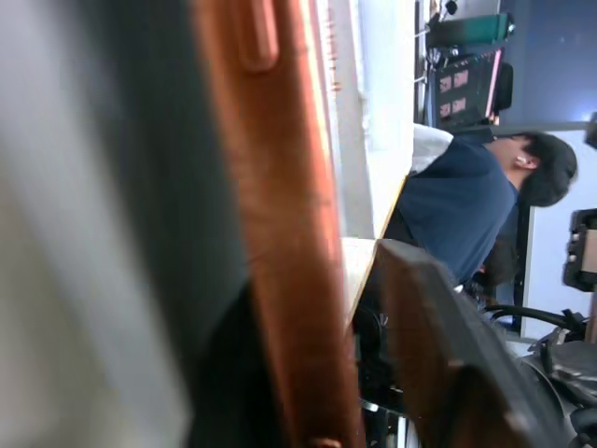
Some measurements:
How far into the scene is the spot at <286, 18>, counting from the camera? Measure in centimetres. 5.0 cm.
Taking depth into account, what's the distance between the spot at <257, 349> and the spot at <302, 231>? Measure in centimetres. 2.3 cm.
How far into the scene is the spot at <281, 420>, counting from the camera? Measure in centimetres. 6.0 cm.
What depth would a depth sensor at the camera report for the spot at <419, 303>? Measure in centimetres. 6.9 cm.
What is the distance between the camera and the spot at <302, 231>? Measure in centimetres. 5.5 cm.
